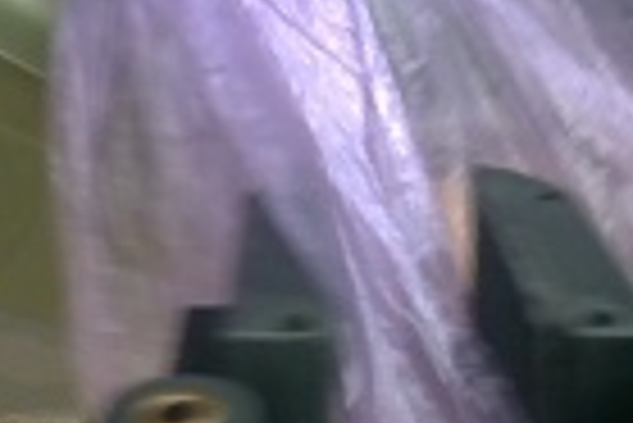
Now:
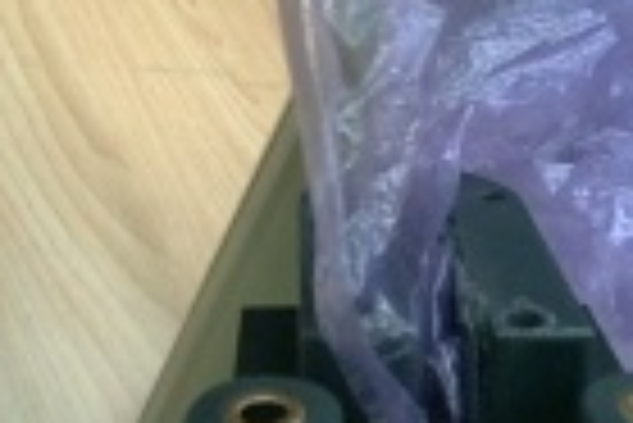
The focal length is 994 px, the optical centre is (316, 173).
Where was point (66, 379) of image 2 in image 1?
out of view
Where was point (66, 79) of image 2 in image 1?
out of view
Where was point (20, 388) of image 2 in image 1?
out of view
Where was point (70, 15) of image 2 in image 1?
out of view
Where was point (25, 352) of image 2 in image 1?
out of view
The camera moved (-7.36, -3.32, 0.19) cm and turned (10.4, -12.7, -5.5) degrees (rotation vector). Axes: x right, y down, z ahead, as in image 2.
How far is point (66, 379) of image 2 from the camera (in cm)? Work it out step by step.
Same point in image 1: out of view, so can't triangulate
Depth by eye ≈ 32.8 cm
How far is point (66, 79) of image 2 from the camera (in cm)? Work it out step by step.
Same point in image 1: out of view, so can't triangulate
Depth by eye ≈ 45.0 cm
